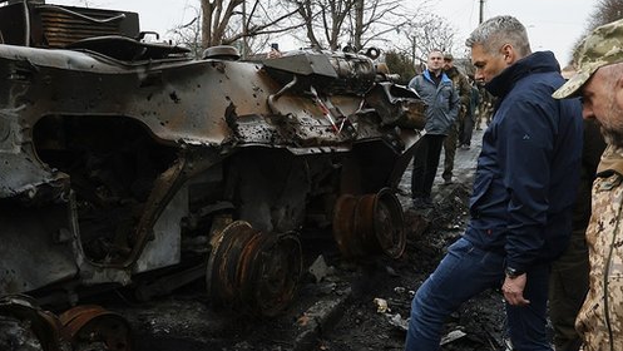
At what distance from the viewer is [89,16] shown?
4.73 m

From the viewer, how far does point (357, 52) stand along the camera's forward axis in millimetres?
7047

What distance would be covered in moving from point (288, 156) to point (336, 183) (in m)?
1.26

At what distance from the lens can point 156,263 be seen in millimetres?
4309

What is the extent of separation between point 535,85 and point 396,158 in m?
3.82

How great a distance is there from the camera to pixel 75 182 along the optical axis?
13.4 feet

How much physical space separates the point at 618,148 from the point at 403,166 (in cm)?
509

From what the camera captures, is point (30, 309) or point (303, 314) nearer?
point (30, 309)

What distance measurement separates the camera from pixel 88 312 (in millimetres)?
3537

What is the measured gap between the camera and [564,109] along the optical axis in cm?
316

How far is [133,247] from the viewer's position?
3997 millimetres

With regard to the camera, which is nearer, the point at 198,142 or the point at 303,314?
the point at 198,142

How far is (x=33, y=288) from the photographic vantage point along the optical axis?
3.43 metres

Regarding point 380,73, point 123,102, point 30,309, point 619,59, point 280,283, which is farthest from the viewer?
point 380,73

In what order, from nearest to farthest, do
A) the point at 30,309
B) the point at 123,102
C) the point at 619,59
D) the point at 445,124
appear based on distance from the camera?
1. the point at 619,59
2. the point at 30,309
3. the point at 123,102
4. the point at 445,124

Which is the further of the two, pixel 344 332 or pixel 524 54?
pixel 344 332

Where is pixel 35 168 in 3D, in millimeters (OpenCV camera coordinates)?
(-1450, -35, 3323)

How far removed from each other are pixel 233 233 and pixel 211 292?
1.51 ft

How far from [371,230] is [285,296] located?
1.61m

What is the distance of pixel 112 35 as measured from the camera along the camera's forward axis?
14.3 feet

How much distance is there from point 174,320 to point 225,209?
1.01 meters

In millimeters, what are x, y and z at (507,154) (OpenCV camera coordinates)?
(925, -92, 3122)

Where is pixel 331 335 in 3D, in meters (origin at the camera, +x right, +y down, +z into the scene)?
(0.16, 1.28, 5.04)
